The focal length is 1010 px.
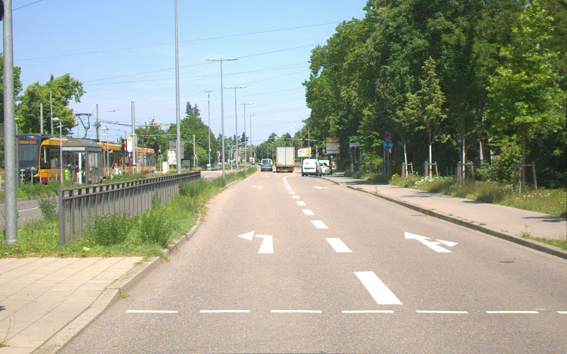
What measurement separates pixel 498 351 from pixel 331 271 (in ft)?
18.4

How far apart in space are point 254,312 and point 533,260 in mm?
6615

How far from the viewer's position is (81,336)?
8.42m

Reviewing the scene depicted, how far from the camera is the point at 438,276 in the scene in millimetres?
13121

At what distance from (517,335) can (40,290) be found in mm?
5165

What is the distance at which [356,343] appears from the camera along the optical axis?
8.37 m

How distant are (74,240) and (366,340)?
8.05 meters

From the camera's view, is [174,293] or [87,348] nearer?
[87,348]

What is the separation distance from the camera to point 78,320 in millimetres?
9265

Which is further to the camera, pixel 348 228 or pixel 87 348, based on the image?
pixel 348 228

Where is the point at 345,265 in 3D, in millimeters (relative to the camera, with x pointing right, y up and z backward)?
(920, -1315, -14501)

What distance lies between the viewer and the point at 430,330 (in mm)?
9047

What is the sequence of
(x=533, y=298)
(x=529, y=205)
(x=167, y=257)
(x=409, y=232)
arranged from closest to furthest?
1. (x=533, y=298)
2. (x=167, y=257)
3. (x=409, y=232)
4. (x=529, y=205)

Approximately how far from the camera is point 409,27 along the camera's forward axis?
60.1 metres

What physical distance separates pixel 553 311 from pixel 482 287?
6.29 ft

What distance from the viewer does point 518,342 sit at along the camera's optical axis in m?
8.43

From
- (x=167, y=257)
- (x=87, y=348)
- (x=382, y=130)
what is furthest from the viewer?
(x=382, y=130)

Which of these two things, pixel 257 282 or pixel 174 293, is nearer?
pixel 174 293

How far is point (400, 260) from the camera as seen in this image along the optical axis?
15269 millimetres

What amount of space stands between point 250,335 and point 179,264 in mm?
6146

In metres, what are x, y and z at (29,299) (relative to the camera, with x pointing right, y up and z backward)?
(-2.57, -1.28, -10.33)

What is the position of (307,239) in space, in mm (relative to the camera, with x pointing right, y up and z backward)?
(485, -1243, -19037)

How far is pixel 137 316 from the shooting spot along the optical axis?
984 centimetres
